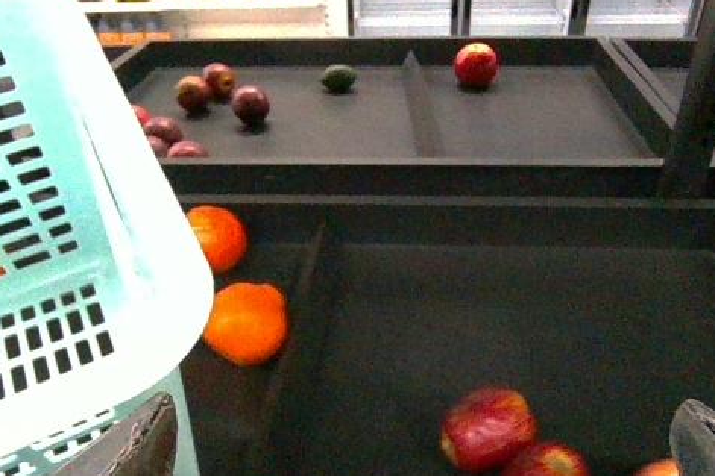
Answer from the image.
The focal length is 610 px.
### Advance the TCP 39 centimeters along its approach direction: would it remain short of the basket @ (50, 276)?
No

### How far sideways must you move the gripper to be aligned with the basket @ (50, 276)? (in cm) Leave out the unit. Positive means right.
-24.3

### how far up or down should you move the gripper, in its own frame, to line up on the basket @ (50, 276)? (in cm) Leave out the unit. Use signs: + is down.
14.4

